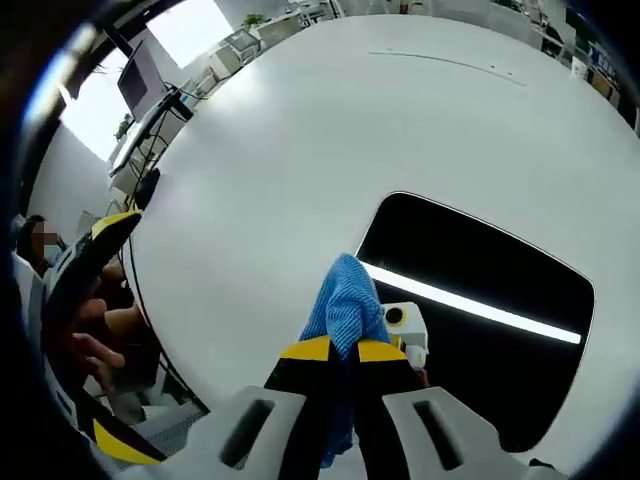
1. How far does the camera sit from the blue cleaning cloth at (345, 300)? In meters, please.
0.107m
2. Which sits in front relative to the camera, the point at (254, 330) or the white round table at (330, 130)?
the point at (254, 330)
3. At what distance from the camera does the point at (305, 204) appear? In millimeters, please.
181mm
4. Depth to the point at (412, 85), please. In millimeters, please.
209mm
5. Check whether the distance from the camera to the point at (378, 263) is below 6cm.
nope
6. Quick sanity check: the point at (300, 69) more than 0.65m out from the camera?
nope
